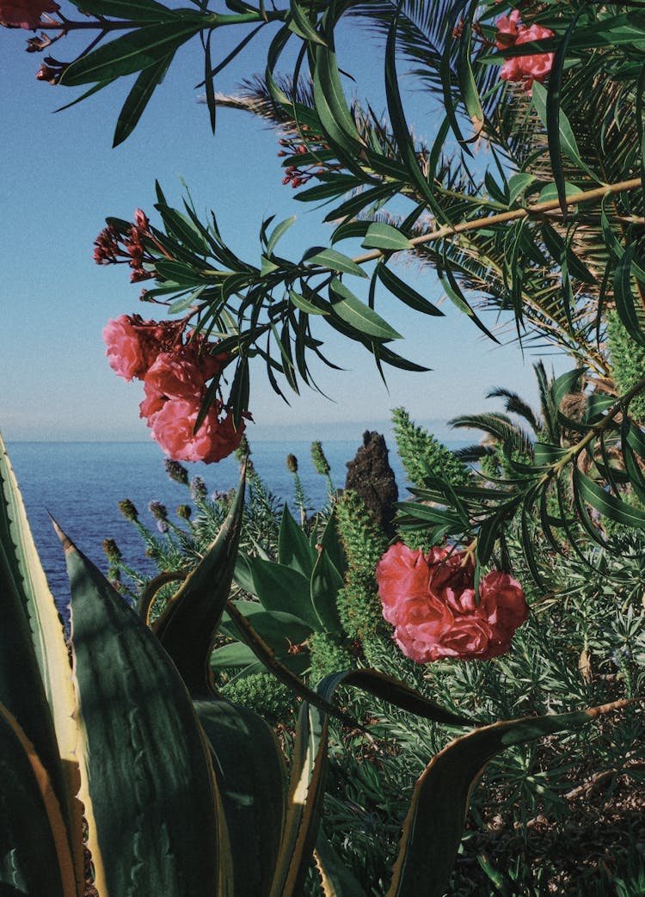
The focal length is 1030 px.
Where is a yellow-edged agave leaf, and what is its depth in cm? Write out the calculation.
Position in the image: (203, 605)
Edges: (190, 692), (244, 464)
Size in pixels = sqrt((244 - 190)**2 + (692 - 464)**2) = 234 px
True size ~ 44.8 cm
Depth = focal length * true size / size in pixels = 1030 * 44.8 / 234 = 197.2 cm
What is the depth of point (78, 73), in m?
1.645
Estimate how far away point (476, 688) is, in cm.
289.4
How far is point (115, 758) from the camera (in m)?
1.688
